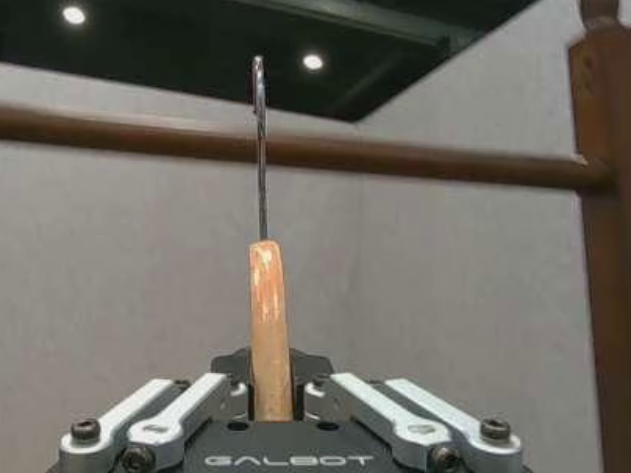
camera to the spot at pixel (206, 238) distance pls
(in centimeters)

approximately 102.2 cm

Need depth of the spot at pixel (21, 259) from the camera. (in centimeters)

approximately 89.3 cm

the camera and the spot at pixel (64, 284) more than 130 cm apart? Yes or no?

no

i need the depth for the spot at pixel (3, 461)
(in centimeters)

approximately 84.2 cm

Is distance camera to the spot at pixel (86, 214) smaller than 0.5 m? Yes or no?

no

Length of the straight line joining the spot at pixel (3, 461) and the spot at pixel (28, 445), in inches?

approximately 1.6 in

